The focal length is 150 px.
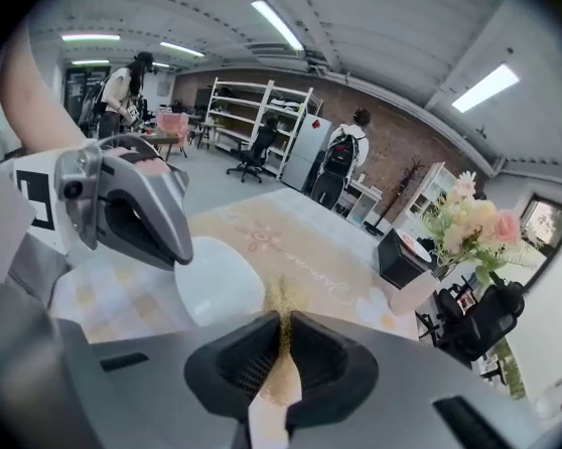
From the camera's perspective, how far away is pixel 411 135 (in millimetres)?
2048

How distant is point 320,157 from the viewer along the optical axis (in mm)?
2876

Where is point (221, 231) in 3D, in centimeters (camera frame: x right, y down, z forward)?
(-12.8, 1.3, 31.2)

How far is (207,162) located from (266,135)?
51.48 inches

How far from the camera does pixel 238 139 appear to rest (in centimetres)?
339.8

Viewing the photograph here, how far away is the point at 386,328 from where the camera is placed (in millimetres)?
230

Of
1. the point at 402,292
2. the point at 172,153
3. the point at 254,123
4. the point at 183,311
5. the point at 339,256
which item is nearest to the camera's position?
the point at 183,311

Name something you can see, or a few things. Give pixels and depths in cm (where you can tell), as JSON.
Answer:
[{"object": "plate", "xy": [219, 280]}, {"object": "sponge", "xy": [285, 323], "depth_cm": 9.6}]

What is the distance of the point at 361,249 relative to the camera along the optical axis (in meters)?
0.460

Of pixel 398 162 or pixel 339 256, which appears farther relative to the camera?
pixel 398 162

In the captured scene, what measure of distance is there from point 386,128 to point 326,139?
3.825 ft

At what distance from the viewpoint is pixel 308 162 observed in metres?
2.826

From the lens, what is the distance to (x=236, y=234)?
1.053 ft

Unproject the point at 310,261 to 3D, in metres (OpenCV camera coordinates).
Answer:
(0.067, 0.083, 0.330)

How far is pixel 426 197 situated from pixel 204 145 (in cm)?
513.5

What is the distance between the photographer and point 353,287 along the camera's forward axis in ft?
0.996

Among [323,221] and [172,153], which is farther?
[172,153]

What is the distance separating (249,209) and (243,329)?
1.199ft
